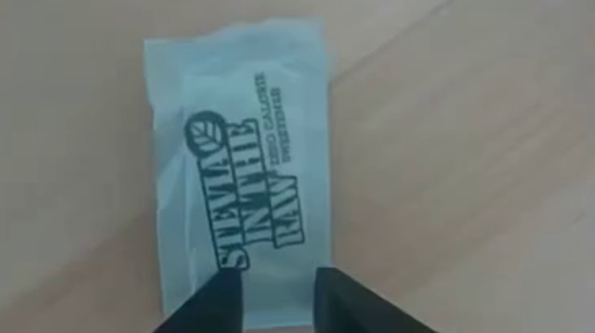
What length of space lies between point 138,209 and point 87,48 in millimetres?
32

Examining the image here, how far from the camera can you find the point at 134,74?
0.10 meters

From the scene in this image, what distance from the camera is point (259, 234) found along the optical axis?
0.347 feet

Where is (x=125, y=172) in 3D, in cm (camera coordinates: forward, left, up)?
(10.0, 3.4, -0.1)

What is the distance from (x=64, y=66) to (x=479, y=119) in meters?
0.09

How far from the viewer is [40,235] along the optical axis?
0.317 ft

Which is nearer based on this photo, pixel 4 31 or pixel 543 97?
pixel 4 31

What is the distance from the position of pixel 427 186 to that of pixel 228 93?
4.7cm

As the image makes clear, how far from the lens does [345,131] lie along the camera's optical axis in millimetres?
111

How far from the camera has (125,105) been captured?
0.10 metres

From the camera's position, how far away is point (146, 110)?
0.330 ft

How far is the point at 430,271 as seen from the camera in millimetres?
119

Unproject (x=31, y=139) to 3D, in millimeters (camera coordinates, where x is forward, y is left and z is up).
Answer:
(95, 50, 5)

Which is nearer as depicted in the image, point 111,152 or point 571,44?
point 111,152

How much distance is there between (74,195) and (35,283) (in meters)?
0.02

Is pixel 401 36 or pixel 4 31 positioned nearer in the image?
pixel 4 31

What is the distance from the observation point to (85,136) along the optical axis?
0.10m

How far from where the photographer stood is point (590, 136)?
0.413ft

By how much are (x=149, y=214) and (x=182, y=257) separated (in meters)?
0.01

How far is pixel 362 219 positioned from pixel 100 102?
58 mm

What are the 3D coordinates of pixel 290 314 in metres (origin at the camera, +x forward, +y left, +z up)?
(0.109, 0.002, -0.031)
